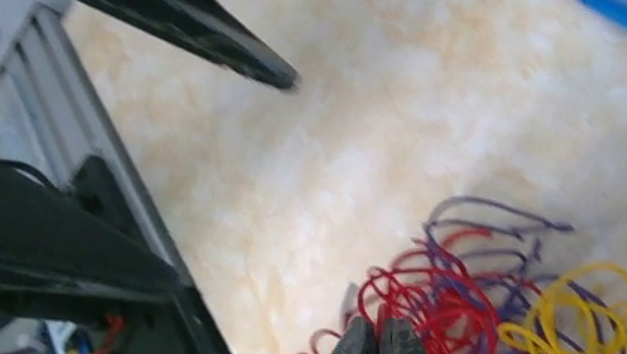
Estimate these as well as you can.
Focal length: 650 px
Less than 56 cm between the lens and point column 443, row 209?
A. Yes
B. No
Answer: A.
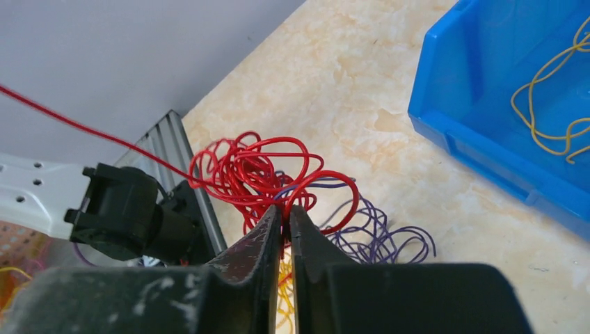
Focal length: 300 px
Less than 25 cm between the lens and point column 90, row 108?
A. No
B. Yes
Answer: A.
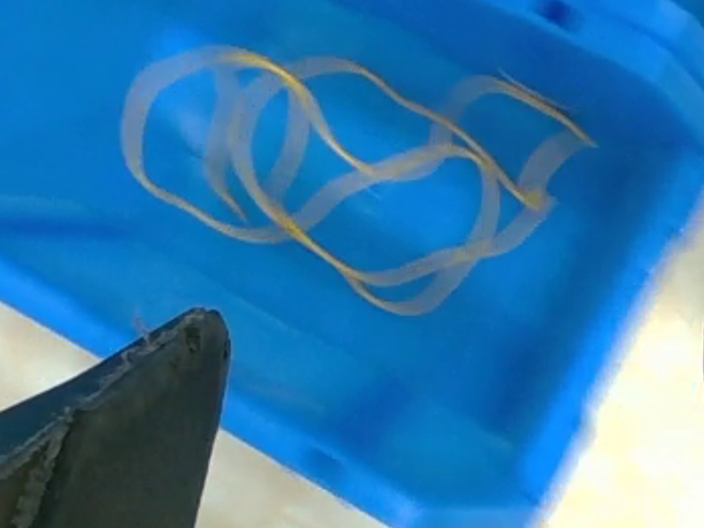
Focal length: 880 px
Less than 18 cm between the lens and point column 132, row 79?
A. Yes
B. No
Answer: B.
